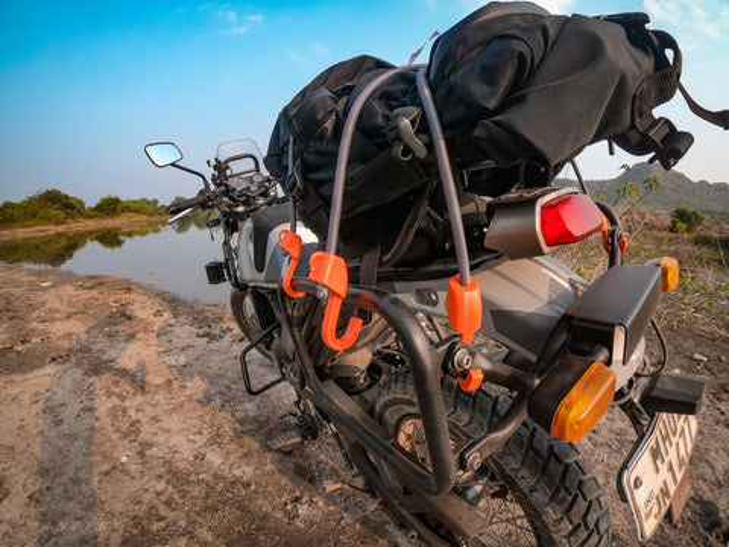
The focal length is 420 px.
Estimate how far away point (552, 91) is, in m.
0.249
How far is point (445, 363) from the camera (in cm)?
28.5
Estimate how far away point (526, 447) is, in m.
0.384
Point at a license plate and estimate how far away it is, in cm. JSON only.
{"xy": [658, 468], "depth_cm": 36.4}
